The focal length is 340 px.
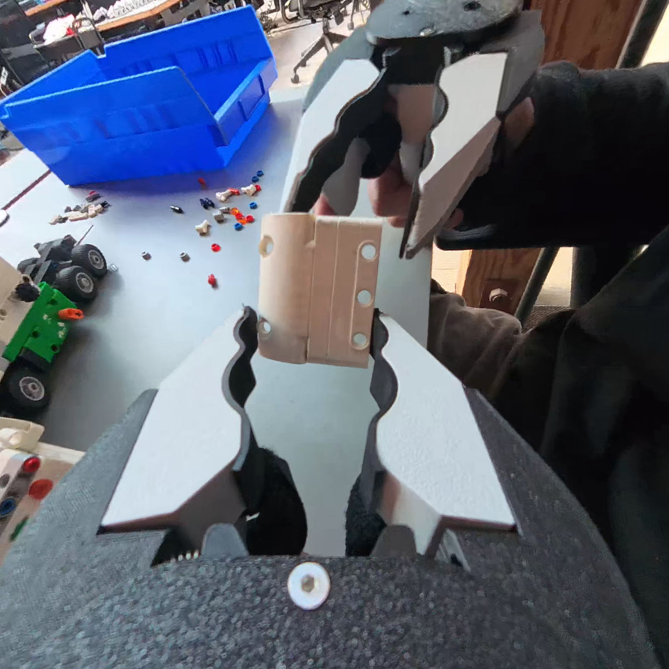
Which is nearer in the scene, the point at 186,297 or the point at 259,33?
the point at 186,297

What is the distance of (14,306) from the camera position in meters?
0.216

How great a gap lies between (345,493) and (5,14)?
528.3cm

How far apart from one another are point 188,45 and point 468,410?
62.5 cm

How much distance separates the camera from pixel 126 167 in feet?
1.409

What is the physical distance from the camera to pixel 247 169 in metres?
0.397

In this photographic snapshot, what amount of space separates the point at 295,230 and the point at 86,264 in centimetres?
27.2

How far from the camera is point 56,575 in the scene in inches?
1.94

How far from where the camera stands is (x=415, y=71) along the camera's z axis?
0.179m

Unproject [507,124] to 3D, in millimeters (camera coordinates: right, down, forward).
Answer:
(100, -123, 213)

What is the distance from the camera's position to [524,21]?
163 millimetres

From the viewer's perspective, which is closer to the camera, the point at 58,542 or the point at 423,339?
the point at 58,542

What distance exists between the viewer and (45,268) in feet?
0.906

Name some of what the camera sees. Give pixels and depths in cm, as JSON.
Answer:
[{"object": "grey table", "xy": [156, 317], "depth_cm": 26.3}, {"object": "blue bin", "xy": [139, 114], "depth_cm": 36.5}]

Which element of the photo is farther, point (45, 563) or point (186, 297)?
point (186, 297)

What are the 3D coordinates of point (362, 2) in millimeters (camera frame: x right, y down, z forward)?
(235, -3053, 3306)

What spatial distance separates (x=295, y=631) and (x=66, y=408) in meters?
0.254

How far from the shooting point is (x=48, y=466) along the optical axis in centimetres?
13.5
